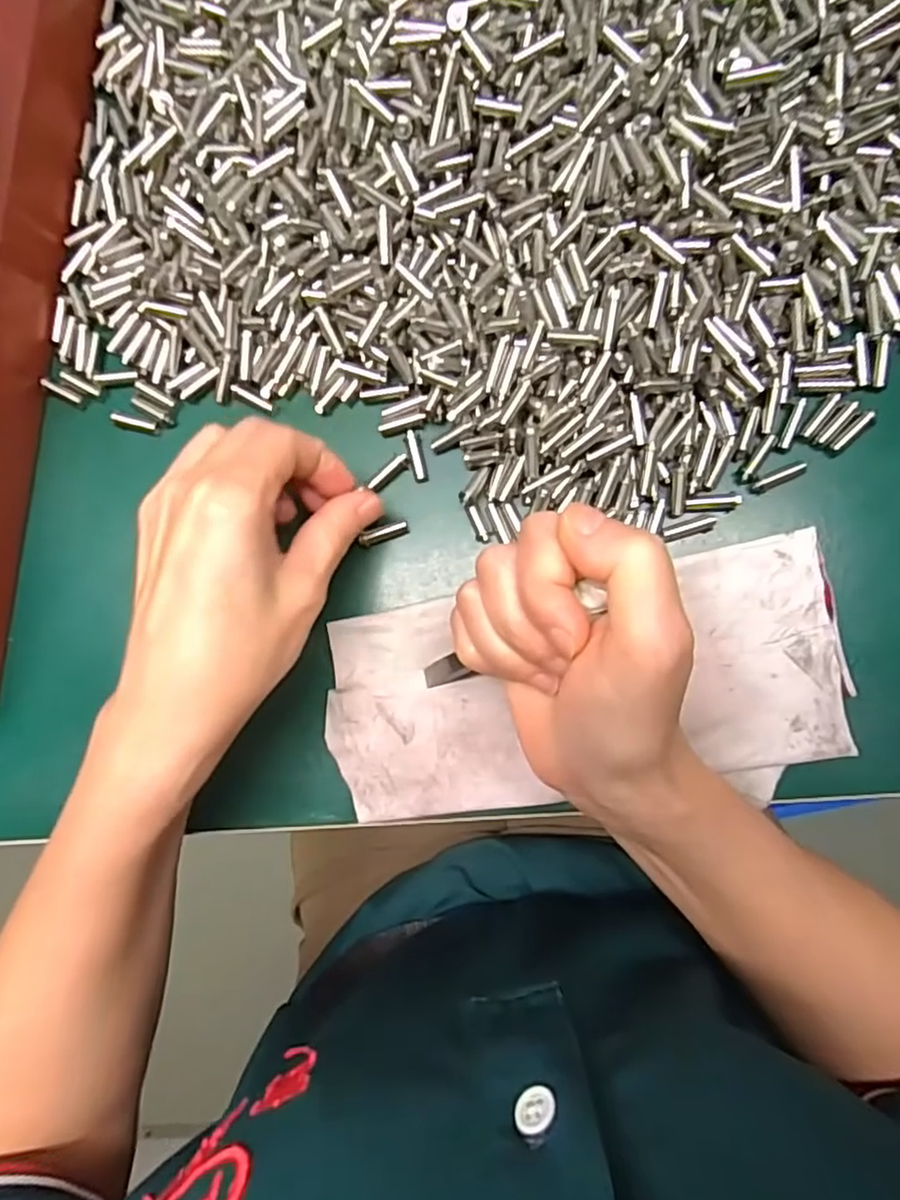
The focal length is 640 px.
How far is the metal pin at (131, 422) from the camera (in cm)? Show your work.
Endpoints: (110, 418), (159, 428)
Actual span ~ 2.2 cm
Apparent span = sqrt((159 - 110)**2 + (428 - 418)**2) = 50 px
Depth = focal length * actual span / apparent span = 640 * 2.2 / 50 = 28.2 cm
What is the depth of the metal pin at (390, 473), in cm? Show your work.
Endpoints: (368, 489), (407, 455)
Actual span ~ 2.2 cm
Apparent span = sqrt((407 - 368)**2 + (489 - 455)**2) = 52 px
Depth = focal length * actual span / apparent span = 640 * 2.2 / 52 = 27.1 cm
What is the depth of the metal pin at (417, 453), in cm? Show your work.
Endpoints: (409, 429), (422, 483)
Actual span ~ 2.4 cm
Apparent span = sqrt((422 - 409)**2 + (483 - 429)**2) = 56 px
Depth = focal length * actual span / apparent span = 640 * 2.4 / 56 = 27.4 cm
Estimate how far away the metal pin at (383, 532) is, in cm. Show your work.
Endpoints: (357, 542), (408, 524)
Actual span ~ 2.2 cm
Apparent span = sqrt((408 - 357)**2 + (542 - 524)**2) = 54 px
Depth = focal length * actual span / apparent span = 640 * 2.2 / 54 = 26.1 cm
